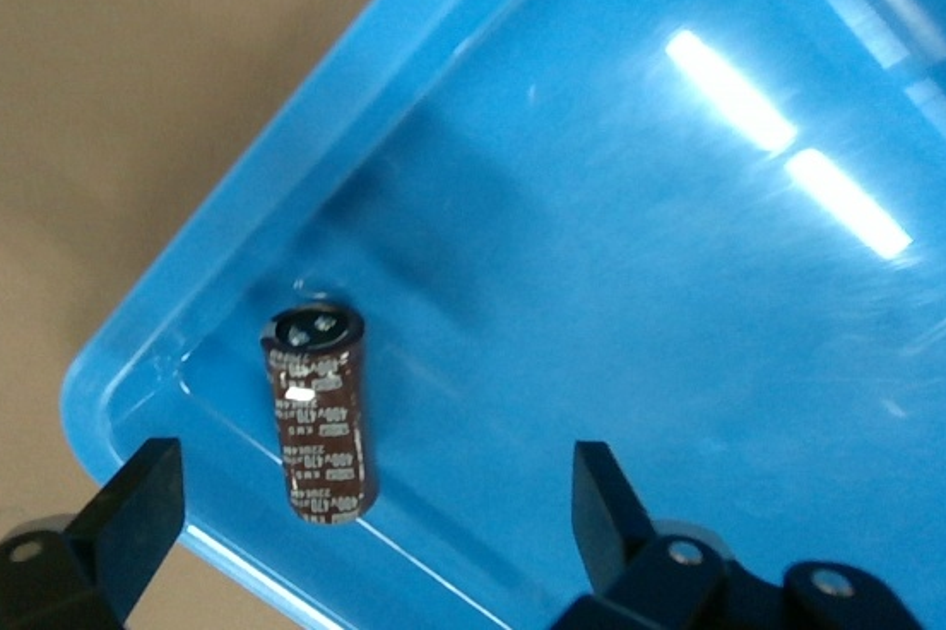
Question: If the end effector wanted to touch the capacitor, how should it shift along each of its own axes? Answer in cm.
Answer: Left 1.9 centimetres, up 0.8 centimetres and forward 2.8 centimetres.

